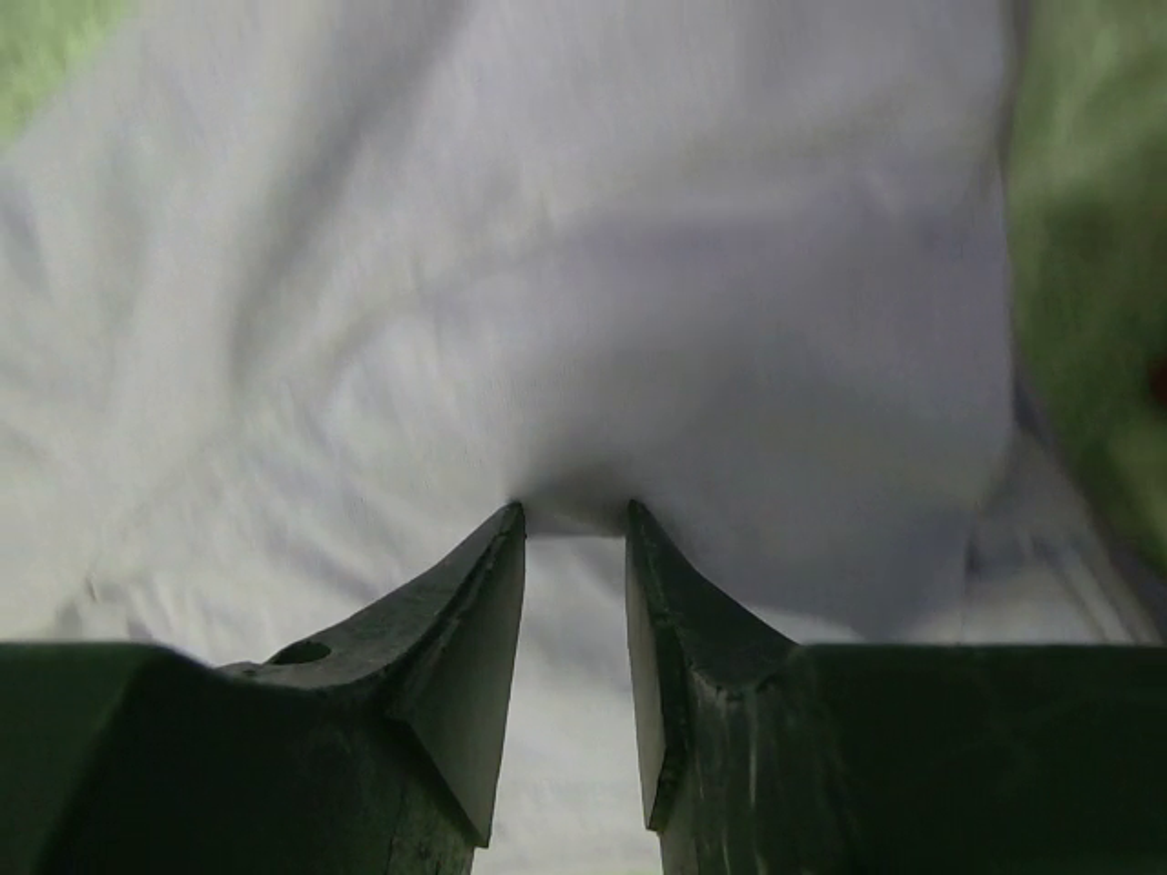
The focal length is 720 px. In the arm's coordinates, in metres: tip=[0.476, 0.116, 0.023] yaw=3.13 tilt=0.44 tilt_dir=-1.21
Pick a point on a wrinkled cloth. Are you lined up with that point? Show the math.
Wrinkled cloth: at (367, 272)
Where the gripper would land: (576, 512)
Error right in the image ≈ -0.041 m
Error up in the image ≈ 0.050 m
Image right, in the arm's axes = (cos(yaw), sin(yaw)) = (cos(3.13), sin(3.13)) = (-1.000, 0.012)
Image up, in the arm's axes = (-sin(yaw), cos(yaw)) = (-0.012, -1.000)
Move = error right · image right + error up · image up = -0.041 · (-1.000, 0.012) + 0.050 · (-0.012, -1.000) = (0.040, -0.050) m
Target = tip + move = (0.476, 0.116) + (0.040, -0.050) = (0.516, 0.066) m
Distance to move = √(0.040² + (-0.050)²) = 0.064 m
Lined up (within 0.02 m)? 0.064 ≥ 0.02, so no
